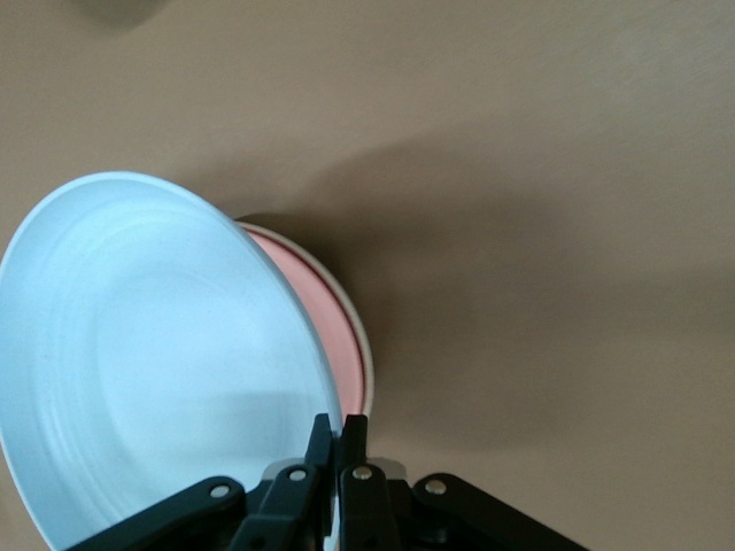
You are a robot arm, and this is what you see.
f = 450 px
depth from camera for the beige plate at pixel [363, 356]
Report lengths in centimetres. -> 27.6 centimetres
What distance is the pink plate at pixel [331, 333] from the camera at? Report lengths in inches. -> 10.8 inches
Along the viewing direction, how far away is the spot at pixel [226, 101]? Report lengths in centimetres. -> 29.4 centimetres
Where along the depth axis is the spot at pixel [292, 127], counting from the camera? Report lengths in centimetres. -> 28.4 centimetres
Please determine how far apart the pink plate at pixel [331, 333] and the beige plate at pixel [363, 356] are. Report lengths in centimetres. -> 2.5 centimetres
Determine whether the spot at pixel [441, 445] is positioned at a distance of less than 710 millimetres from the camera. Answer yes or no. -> yes
